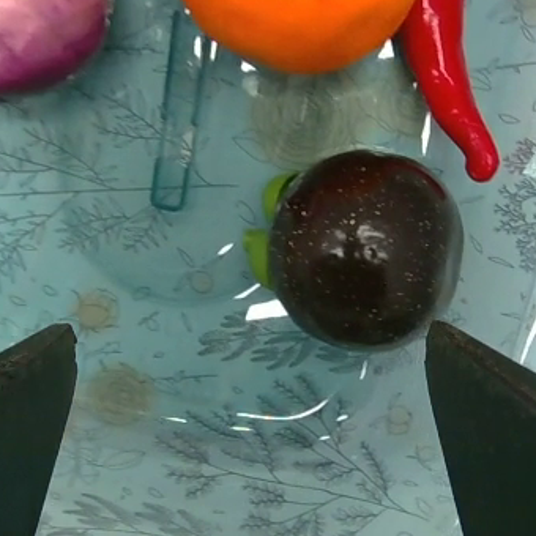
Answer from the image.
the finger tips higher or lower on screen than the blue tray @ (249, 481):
Higher.
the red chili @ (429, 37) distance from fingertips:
11.6 cm.
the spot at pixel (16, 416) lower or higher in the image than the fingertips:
Lower.
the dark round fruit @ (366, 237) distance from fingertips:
4.8 cm.
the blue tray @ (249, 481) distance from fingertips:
14.2 cm.
